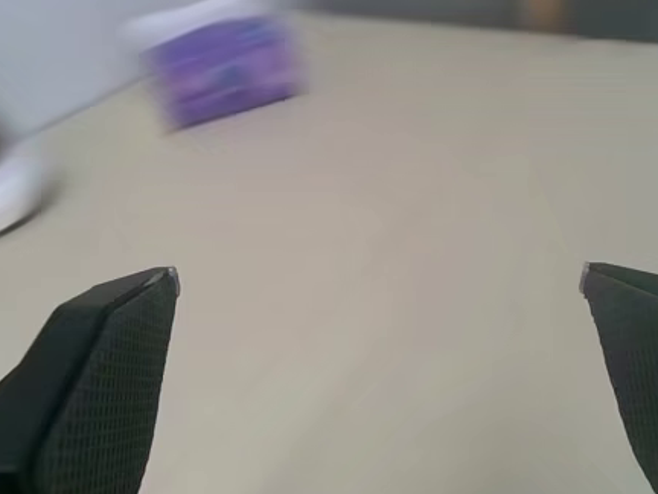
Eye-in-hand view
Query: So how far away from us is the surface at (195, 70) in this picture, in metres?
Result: Its depth is about 0.501 metres.
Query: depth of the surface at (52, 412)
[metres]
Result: Depth: 0.062 metres.
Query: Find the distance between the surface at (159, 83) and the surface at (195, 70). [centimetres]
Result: My estimate is 3.4 centimetres.
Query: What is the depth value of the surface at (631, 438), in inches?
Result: I'd say 3.5 inches.
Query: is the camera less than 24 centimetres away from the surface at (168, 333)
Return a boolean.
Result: true
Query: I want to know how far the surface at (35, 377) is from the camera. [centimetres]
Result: Around 6.6 centimetres.
